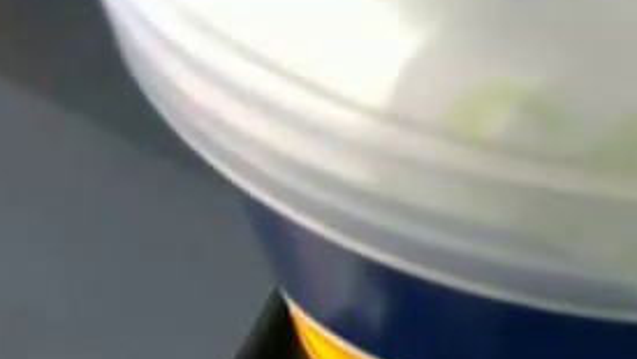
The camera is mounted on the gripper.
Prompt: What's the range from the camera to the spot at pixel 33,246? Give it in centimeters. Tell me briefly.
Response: 30.2 centimetres, roughly.

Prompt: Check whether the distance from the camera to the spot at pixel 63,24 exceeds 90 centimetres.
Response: no

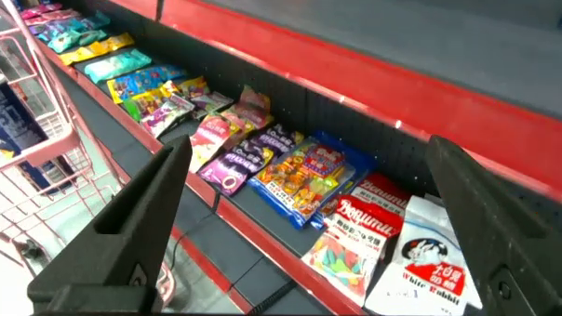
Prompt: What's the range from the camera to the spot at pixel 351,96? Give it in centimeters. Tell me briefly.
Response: 25.4 centimetres, roughly.

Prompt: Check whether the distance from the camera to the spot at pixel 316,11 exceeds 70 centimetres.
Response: no

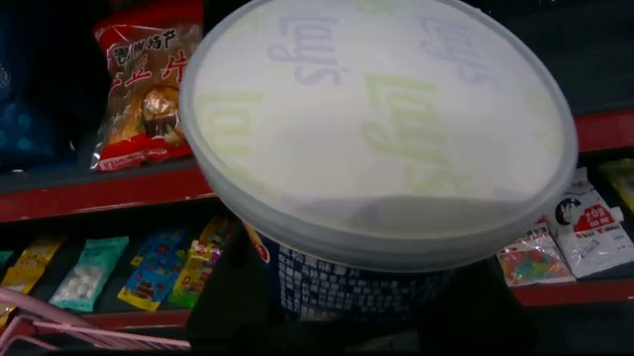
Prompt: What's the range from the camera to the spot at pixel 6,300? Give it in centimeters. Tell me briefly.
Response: 44.5 centimetres, roughly.

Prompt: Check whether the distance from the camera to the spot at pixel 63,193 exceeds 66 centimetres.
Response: no

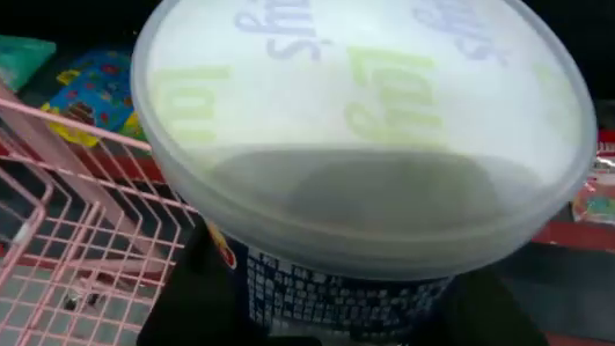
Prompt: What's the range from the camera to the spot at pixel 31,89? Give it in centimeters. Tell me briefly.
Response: 62.4 centimetres, roughly.

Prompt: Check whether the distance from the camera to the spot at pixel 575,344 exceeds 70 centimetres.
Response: yes

